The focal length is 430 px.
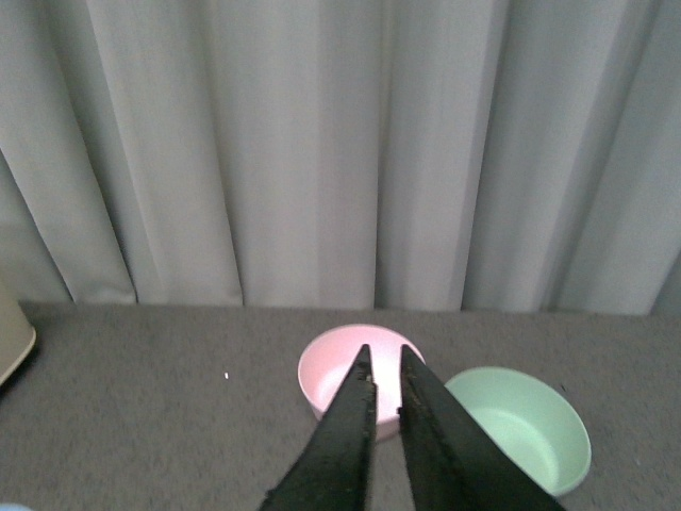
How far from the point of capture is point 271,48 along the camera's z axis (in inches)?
15.31

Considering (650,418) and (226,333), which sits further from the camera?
(226,333)

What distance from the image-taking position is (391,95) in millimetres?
442

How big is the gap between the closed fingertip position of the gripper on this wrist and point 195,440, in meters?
0.347

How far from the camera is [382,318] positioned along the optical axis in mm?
542

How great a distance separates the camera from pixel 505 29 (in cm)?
39.5

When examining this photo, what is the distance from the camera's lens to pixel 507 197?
0.501 metres

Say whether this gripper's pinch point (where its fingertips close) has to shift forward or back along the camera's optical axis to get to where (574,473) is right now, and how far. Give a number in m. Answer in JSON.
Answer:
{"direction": "forward", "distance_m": 0.217}

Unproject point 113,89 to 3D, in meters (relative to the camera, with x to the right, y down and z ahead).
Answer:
(-0.209, -0.157, 0.385)

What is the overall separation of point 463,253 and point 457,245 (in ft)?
0.064

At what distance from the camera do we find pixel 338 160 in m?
0.439

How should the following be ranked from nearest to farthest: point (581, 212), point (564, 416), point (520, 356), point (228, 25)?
point (564, 416) → point (228, 25) → point (520, 356) → point (581, 212)

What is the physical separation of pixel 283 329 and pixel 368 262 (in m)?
0.133

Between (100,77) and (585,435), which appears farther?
(100,77)

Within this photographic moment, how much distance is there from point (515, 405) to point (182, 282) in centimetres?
40.6

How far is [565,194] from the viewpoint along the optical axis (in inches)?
18.27

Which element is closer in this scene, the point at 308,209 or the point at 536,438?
the point at 536,438

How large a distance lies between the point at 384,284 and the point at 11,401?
432 millimetres

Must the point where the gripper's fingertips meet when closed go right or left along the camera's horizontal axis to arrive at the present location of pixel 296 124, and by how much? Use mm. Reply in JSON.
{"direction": "left", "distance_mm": 53}

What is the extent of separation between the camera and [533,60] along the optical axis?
0.420 m

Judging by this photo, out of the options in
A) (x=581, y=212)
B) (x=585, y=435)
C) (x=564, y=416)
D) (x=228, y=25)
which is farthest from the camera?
(x=581, y=212)

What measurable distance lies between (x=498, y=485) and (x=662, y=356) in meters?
0.546

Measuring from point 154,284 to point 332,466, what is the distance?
1.777ft

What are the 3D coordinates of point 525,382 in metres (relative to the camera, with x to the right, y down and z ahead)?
(0.168, 0.112, 0.385)

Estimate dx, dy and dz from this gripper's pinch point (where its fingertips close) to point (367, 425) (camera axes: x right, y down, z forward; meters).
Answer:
(-0.003, 0.006, -0.027)

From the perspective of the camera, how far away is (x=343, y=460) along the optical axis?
65 mm

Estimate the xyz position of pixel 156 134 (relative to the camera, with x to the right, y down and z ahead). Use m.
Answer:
(-0.181, -0.124, 0.414)
